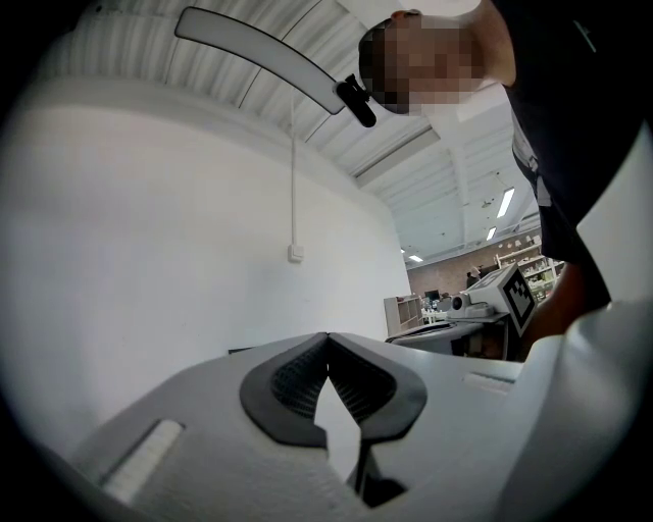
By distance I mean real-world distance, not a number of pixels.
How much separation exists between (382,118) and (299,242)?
1.63 metres

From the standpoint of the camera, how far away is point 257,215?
2.775 ft

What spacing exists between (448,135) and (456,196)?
75.13 inches

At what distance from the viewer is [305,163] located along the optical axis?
138.7cm

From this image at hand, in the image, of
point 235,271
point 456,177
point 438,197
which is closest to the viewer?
point 235,271

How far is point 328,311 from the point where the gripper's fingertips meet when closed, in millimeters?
916

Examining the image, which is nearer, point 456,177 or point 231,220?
point 231,220

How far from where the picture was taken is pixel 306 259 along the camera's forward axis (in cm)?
100.0

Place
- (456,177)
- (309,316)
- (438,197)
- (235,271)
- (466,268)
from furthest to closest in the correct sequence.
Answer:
(466,268), (438,197), (456,177), (309,316), (235,271)

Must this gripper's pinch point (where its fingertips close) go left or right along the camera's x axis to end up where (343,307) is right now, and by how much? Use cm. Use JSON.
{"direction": "right", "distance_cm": 11.4}

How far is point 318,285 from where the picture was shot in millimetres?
993

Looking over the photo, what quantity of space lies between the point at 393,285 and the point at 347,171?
1.70m

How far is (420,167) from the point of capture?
194.8 centimetres

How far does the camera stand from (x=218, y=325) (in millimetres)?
538

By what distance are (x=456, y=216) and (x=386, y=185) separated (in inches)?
100.42

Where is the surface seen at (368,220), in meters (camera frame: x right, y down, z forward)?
(0.551, -0.478, 1.937)

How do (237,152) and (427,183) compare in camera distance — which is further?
(427,183)

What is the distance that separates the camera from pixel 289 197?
3.533 ft

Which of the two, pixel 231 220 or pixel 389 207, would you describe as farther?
pixel 389 207

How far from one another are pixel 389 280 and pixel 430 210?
8.119 ft

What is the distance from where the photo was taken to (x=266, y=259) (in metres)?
0.80

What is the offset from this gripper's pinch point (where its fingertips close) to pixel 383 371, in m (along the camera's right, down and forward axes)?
(0.015, -0.006, -0.057)

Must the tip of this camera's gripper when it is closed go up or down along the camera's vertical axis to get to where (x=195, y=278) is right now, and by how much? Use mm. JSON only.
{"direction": "down", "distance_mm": 39}

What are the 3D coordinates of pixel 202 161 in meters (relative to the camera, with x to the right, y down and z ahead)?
(-0.741, -0.573, 0.678)

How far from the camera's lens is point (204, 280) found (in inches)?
21.98

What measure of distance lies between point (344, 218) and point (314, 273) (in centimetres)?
75.7

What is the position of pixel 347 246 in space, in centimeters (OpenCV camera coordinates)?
(19.0, -10.1, 138.7)
